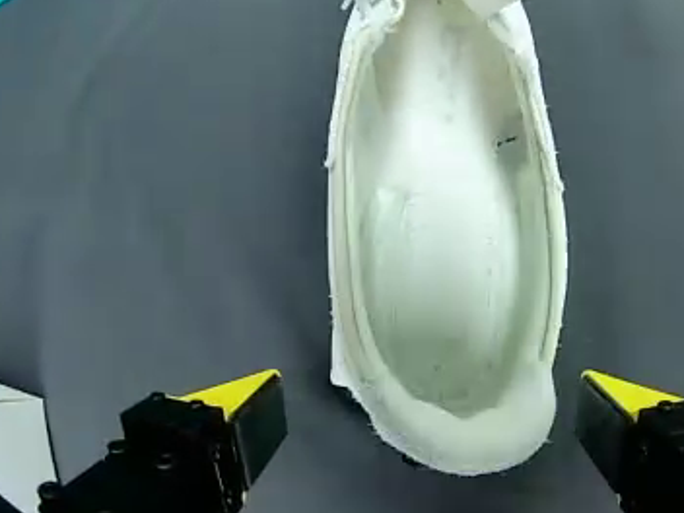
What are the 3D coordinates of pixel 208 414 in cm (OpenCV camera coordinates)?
(-2.8, 3.2, 7.7)

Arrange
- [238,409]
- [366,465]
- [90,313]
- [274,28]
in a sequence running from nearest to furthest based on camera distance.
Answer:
1. [238,409]
2. [366,465]
3. [90,313]
4. [274,28]

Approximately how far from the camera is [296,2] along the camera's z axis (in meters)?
0.242

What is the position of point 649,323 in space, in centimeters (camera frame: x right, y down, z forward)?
(17.2, 4.3, 18.4)

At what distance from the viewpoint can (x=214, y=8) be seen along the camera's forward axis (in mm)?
249

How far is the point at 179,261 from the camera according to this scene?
0.715 feet

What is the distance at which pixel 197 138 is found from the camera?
23.0 cm

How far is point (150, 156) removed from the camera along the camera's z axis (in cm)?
23.2

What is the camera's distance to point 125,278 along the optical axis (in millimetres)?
220

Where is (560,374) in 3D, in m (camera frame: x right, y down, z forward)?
(0.111, 0.064, 0.187)

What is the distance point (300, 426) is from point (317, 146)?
148 mm

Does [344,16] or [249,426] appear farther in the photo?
[344,16]

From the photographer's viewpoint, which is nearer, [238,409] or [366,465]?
[238,409]

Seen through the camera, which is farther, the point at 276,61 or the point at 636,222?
the point at 276,61

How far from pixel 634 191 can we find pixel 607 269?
55mm

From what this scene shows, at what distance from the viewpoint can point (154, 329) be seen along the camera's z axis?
0.699 ft

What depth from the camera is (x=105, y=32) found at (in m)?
0.260

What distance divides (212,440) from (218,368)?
0.461 feet

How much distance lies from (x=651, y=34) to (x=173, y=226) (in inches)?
14.34

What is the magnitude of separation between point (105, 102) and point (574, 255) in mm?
320

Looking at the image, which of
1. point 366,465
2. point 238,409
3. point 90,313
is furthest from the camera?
point 90,313

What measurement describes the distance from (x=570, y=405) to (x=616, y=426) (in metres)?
0.132

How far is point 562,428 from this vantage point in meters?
0.182
